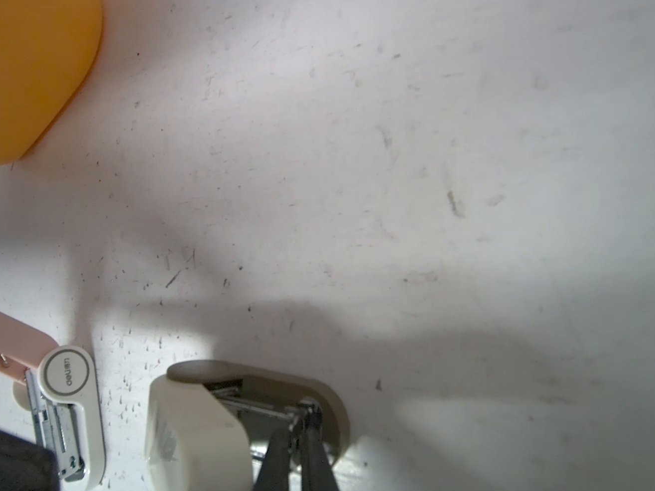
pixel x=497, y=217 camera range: 10.2 cm
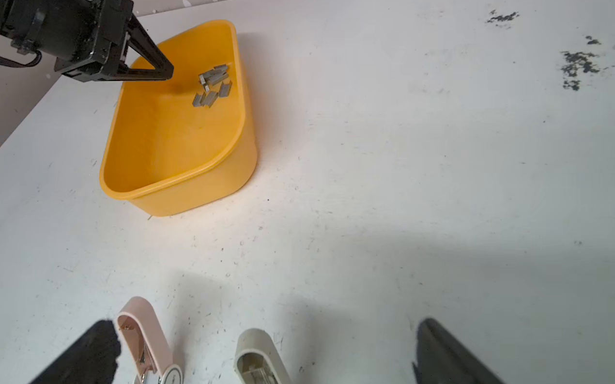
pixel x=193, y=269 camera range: 30.8 cm
